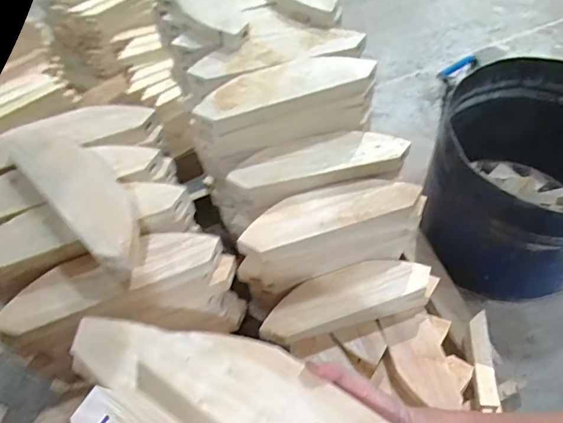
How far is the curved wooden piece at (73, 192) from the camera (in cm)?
72.1
